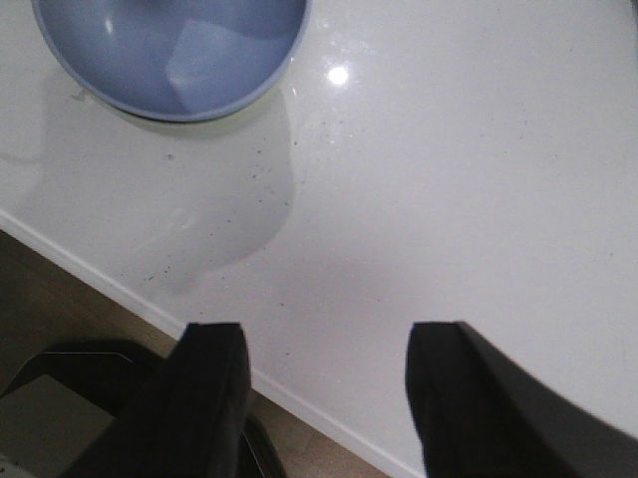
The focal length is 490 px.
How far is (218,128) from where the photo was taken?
1.065ft

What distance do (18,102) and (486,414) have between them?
13.56 inches

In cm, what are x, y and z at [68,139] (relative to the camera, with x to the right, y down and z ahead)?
(-15.9, -5.6, 31.7)

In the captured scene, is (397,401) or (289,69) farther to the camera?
(289,69)

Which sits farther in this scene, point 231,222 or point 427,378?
point 231,222

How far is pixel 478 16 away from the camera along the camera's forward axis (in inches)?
14.14

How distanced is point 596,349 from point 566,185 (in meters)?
0.105

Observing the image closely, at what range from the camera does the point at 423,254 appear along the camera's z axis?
31.0 centimetres

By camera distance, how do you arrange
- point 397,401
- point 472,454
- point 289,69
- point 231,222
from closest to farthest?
point 472,454, point 397,401, point 231,222, point 289,69

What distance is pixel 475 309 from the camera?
30.3cm

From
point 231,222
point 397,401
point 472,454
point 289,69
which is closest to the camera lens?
point 472,454

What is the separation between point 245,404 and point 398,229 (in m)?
0.219

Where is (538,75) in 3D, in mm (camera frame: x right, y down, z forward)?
(157, -107, 348)

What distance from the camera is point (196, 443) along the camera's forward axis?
7.7 centimetres

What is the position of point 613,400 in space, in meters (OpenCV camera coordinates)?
(0.177, 0.103, 0.293)

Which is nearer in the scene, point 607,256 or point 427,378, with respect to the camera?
point 427,378

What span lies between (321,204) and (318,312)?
6.9 cm

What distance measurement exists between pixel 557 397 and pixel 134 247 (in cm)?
26.7

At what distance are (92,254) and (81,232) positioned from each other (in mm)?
16

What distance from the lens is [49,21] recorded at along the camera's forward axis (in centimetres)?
25.7

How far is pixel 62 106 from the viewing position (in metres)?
0.323

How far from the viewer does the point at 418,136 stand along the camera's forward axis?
331mm

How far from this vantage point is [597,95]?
0.347 m
